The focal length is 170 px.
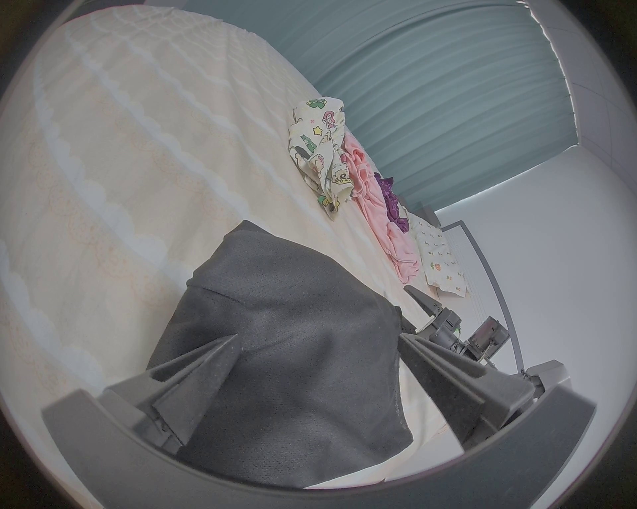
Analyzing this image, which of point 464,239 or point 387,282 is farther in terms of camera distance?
point 464,239

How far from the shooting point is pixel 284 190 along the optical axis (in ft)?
0.651

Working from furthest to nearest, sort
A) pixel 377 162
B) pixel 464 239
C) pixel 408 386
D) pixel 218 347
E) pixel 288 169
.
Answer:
pixel 377 162 → pixel 464 239 → pixel 408 386 → pixel 288 169 → pixel 218 347

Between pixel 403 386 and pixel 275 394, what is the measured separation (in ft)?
1.051

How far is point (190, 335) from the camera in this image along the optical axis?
0.074m

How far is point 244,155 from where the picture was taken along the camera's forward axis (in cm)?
16.3

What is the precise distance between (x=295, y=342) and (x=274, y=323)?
0.074 ft

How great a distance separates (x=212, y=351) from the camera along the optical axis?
66mm

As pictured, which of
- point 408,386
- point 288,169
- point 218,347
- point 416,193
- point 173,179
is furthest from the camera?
point 416,193

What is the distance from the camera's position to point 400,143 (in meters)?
1.211

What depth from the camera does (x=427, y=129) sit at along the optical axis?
41.73 inches

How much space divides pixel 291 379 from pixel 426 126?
1724mm

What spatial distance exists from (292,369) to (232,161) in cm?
19.1

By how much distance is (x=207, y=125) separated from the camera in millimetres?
134

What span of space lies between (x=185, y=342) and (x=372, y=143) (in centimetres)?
164.6

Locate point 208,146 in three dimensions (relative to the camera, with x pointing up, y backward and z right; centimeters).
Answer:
(10.4, -13.1, -10.5)

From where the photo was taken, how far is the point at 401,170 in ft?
4.577

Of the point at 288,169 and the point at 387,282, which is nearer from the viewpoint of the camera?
the point at 288,169

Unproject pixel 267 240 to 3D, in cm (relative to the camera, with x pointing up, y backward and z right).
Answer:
(1.2, -13.1, -3.9)

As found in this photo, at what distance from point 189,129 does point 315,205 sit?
0.588ft

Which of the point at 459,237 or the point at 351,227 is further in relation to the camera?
the point at 459,237

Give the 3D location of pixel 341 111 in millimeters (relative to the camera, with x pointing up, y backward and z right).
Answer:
(321, -313, 52)

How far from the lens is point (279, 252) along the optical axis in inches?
5.17
